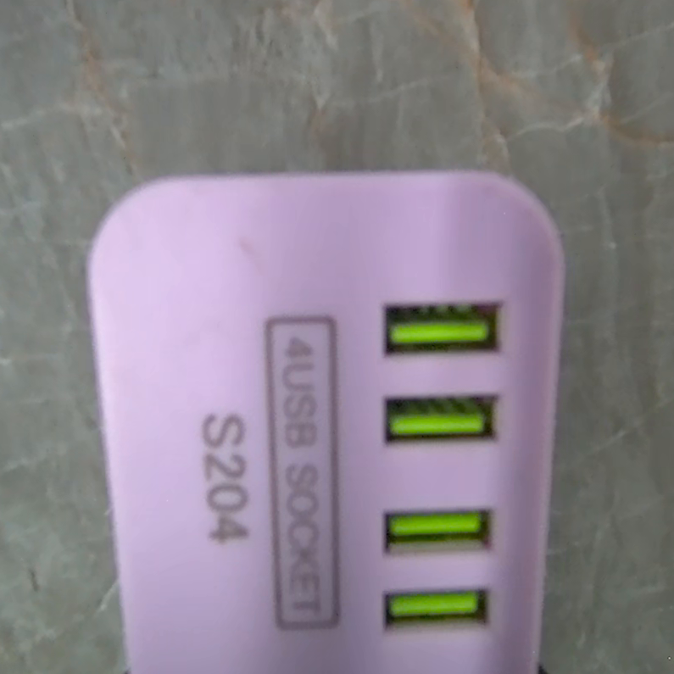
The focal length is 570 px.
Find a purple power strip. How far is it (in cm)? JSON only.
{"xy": [250, 275], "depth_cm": 5.8}
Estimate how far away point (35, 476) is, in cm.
9.2
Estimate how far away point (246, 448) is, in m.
0.061
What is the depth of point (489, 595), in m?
0.065
